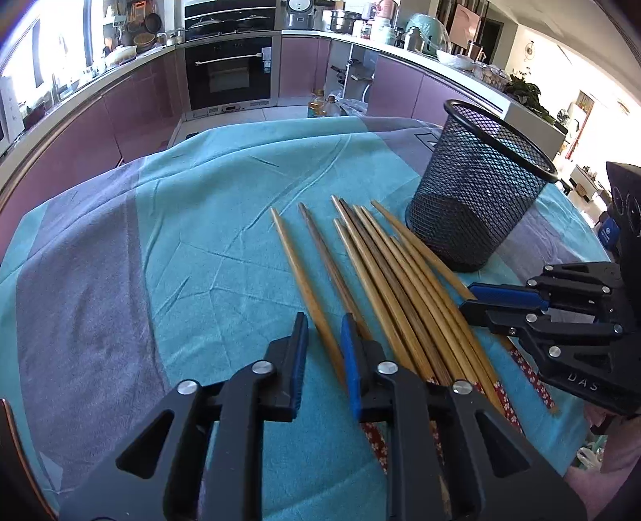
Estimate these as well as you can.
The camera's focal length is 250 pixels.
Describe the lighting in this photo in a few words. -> Bright indoor light, with overexposed windows.
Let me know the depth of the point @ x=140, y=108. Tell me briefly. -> About 832 millimetres from the camera.
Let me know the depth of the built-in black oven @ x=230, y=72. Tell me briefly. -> Looks like 1522 millimetres.
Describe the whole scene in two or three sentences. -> A bunch of thin wooden sticks with red patterned ends lies on a table covered with a blue and purple-grey cloth, beside a black mesh cup. Black robotic grippers reach in from the bottom and the right. Behind the table is a kitchen with purple cabinets, pale countertops and a built-in oven.
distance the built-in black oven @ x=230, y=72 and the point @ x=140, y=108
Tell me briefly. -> Roughly 1061 millimetres.
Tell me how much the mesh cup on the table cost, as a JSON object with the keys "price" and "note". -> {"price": null, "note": "The photo doesn't show what the cup cost, so I can't tell."}
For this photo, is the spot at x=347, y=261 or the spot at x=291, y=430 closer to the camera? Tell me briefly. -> That's the spot at x=291, y=430.
